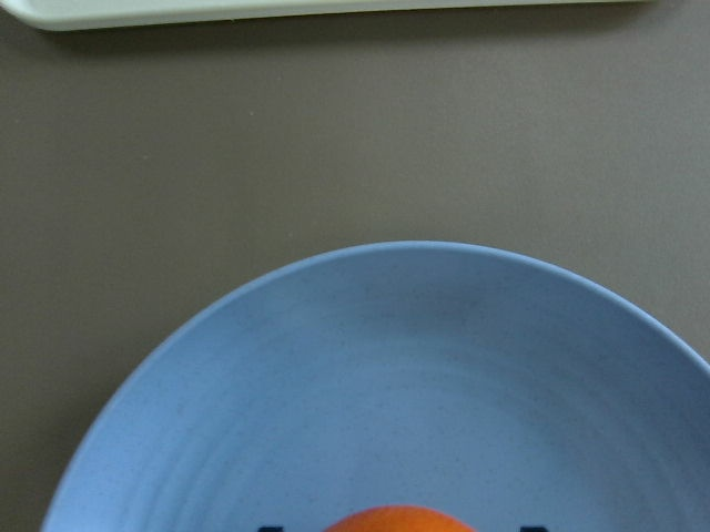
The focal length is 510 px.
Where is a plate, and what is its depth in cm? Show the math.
Pixel: (474, 382)
Edge pixels: (376, 244), (376, 504)
Size in pixels = 504 − 244 = 260 px
Real size ≈ 8.6 cm
Depth = focal length × real size / size in pixels = 510 × 8.6 / 260 = 16.9 cm
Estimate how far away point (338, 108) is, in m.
0.209
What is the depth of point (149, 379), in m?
0.157
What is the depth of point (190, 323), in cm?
15.8
